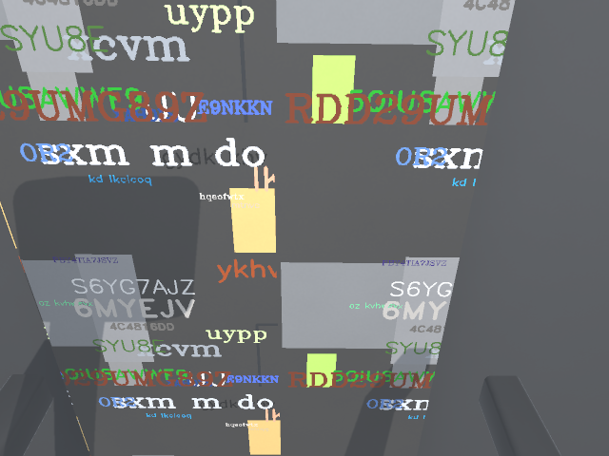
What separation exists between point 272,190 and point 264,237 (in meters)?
0.014

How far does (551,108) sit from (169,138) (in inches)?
3.79

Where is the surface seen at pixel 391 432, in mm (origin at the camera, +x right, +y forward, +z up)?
(31, 176, -73)

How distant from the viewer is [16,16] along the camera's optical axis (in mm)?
103

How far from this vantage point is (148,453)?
0.598 feet

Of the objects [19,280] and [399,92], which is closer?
[399,92]

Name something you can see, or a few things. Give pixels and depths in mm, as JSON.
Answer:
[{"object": "book", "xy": [245, 211], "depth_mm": 128}]

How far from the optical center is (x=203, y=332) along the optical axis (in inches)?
5.91

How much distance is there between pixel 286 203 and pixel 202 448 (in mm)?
108

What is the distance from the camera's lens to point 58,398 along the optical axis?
185 millimetres

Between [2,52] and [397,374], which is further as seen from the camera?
[397,374]

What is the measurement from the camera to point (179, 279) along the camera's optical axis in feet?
0.458

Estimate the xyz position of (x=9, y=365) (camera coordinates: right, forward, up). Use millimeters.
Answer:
(-105, 176, -49)

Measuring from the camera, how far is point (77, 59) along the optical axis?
4.24 inches

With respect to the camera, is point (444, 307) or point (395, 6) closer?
point (395, 6)

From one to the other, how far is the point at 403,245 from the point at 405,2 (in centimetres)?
6.1

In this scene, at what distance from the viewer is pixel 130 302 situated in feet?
0.473

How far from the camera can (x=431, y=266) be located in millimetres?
137
